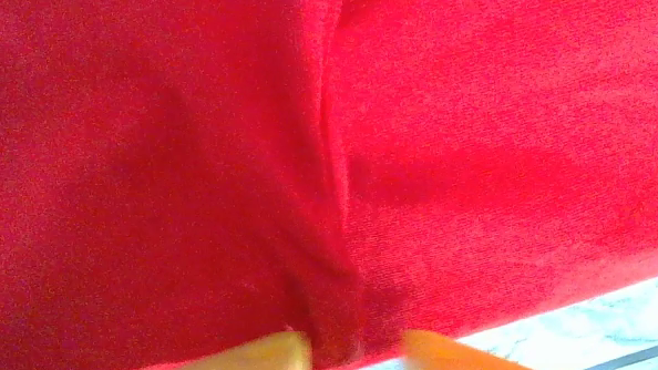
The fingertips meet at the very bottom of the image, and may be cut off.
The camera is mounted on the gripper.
[request] With depth held fixed, what translation aligns the gripper with the red cloth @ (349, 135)? No need to be exact.
[reply] left by 0 cm; up by 4 cm
[request] At what distance from the camera does the red cloth appear? No need to be exact.
[reply] 8 cm
